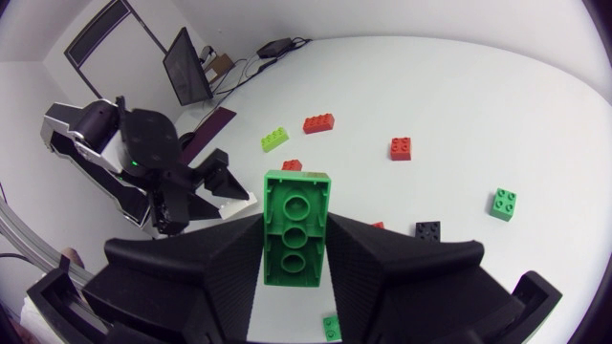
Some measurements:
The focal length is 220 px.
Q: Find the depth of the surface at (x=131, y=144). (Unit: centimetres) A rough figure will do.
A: 16 centimetres
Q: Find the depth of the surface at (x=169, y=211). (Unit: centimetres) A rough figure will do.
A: 21 centimetres
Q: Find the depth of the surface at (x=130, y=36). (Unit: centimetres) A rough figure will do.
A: 172 centimetres
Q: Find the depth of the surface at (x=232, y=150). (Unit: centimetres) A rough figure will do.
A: 61 centimetres
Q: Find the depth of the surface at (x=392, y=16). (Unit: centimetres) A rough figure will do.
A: 55 centimetres
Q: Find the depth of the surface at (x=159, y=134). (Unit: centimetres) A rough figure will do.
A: 18 centimetres
